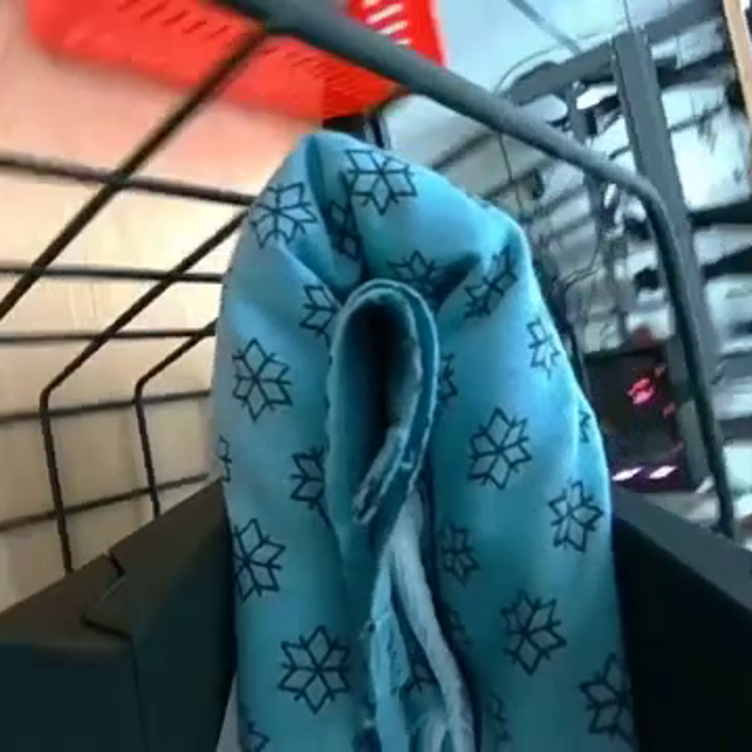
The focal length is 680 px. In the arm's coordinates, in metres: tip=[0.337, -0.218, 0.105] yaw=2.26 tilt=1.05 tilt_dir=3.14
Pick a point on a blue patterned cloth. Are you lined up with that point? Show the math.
Blue patterned cloth: at (395, 420)
Where the gripper would land if lowered vertically: (76, 547)
Gap right in the image ≈ -0.025 m, ignoring height (the point only appears right of the landing spot because of the viewpoint)
Gap up in the image ≈ 0.003 m
Image right, in the arm's axes = (cos(yaw), sin(yaw)) = (cos(2.26), sin(2.26)) = (-0.636, 0.772)
Image up, in the arm's axes = (-sin(yaw), cos(yaw)) = (-0.772, -0.636)
Move = gap right × image right + gap up × image up = -0.025 × (-0.636, 0.772) + 0.003 × (-0.772, -0.636) = (0.014, -0.021) m
Target = tip + move = (0.337, -0.218) + (0.014, -0.021) = (0.351, -0.239) m
Distance to move = √(0.014² + (-0.021)²) = 0.025 m
Lined up (within 0.02 m)? 0.025 ≥ 0.02, so no
